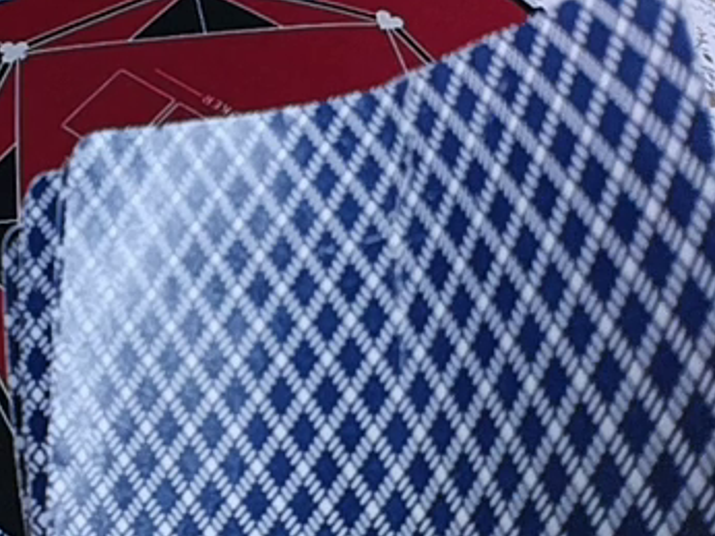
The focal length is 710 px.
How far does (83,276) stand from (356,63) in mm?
323

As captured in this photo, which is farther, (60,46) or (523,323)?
(60,46)

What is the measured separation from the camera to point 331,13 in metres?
0.378

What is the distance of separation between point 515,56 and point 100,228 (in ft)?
0.129

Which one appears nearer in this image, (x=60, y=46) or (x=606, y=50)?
(x=606, y=50)

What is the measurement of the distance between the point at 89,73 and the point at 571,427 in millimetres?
331

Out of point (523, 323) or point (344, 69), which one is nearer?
point (523, 323)

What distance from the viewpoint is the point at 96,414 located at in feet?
0.192

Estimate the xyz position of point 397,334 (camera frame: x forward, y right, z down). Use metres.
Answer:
(0.057, 0.003, 0.005)

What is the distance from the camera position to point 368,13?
384mm

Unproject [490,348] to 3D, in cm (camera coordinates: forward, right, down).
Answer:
(5.5, 1.1, 0.6)

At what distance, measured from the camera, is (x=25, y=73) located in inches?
12.48

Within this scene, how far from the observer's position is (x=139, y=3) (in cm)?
35.3

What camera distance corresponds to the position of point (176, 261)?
2.36 inches

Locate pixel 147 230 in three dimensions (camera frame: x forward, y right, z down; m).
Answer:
(0.061, -0.019, -0.003)

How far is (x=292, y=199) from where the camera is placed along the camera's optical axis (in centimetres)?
6.0

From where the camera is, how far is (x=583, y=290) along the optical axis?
5.1 cm

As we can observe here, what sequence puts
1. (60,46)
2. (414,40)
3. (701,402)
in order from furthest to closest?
(414,40), (60,46), (701,402)

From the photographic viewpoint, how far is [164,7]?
0.355 meters

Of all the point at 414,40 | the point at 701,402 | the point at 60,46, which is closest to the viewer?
the point at 701,402

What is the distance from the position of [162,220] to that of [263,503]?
0.026 m

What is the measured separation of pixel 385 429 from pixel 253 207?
22mm
